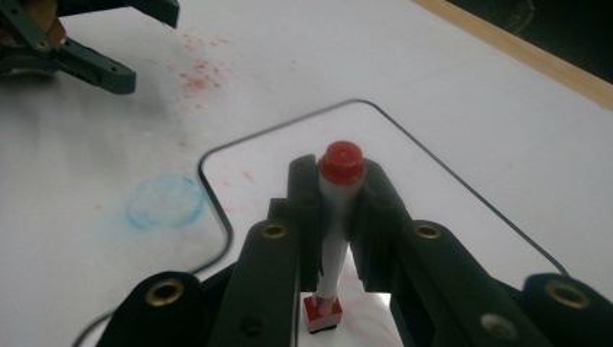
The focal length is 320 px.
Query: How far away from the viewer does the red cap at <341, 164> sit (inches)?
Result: about 3.3in
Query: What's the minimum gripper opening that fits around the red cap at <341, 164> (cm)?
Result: about 1.2cm
